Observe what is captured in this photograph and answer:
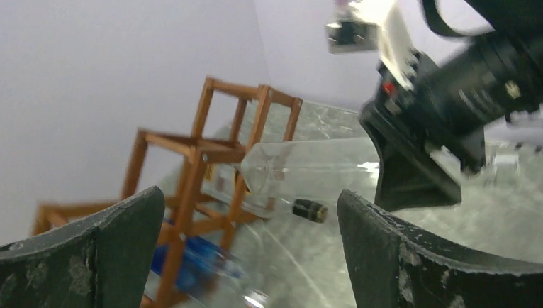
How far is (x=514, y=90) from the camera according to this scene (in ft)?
0.618

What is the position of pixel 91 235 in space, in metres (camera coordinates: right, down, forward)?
(-0.052, 0.024, 0.086)

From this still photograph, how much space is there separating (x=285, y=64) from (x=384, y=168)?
0.682 metres

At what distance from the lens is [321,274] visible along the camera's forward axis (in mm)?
474

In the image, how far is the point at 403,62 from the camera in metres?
0.223

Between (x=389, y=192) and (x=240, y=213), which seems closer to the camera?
(x=389, y=192)

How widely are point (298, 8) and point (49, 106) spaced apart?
569 millimetres

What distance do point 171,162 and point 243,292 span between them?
421 mm

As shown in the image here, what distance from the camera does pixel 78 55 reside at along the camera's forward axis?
509 millimetres

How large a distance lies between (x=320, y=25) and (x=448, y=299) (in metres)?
0.758

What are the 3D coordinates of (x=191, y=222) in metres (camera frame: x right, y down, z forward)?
(-0.104, 0.088, 0.389)

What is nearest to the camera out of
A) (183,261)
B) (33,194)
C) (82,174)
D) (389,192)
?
(389,192)

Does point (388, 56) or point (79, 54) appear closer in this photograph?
point (388, 56)

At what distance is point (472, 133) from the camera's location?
0.218 meters

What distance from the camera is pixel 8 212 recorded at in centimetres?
48.5

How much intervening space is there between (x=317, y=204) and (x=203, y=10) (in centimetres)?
50.4

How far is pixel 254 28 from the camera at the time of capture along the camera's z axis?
0.824 metres

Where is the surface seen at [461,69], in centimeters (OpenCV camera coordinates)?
(12.4, -5.5, 20.3)

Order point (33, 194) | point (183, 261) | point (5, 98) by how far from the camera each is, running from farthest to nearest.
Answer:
point (33, 194)
point (5, 98)
point (183, 261)

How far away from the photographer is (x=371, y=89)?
0.764 meters

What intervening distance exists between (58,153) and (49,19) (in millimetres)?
219

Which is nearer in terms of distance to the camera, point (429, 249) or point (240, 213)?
point (429, 249)

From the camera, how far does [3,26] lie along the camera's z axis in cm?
42.4
